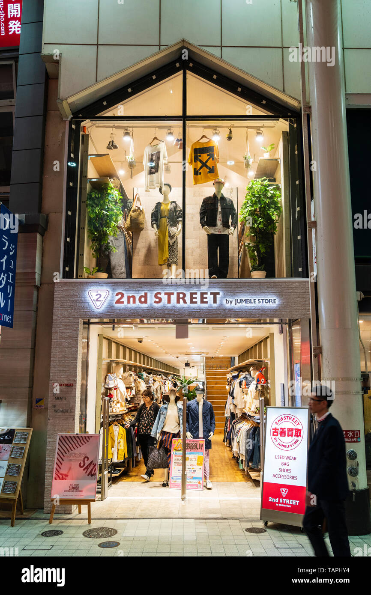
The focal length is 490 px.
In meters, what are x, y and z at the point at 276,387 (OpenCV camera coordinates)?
(1.61, 1.59, 8.60)

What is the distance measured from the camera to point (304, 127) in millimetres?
6918

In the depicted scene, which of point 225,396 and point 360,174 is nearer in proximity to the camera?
point 360,174

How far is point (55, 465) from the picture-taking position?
6352mm

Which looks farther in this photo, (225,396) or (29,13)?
(225,396)

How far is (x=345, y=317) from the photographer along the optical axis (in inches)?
235

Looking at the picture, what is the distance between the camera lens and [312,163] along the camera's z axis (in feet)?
22.2

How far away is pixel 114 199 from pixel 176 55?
2580 mm

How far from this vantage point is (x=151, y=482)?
8711mm

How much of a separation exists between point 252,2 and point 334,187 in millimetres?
3829

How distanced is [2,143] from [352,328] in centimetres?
662

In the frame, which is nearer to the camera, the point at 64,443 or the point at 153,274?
the point at 64,443

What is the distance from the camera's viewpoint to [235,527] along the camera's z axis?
6039mm

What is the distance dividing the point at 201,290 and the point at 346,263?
2157mm

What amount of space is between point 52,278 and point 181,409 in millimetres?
3282

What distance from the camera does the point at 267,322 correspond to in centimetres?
783

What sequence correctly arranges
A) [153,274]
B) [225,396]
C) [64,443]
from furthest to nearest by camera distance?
1. [225,396]
2. [153,274]
3. [64,443]

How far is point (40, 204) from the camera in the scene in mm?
7559

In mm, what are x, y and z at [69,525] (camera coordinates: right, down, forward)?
(-1459, 2861, 6094)

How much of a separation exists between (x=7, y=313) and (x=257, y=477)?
16.4ft

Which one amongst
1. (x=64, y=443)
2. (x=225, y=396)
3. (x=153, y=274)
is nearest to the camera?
(x=64, y=443)

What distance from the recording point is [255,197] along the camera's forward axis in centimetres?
799

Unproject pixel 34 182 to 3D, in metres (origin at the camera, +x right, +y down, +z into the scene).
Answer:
(-2.36, -1.79, 7.58)
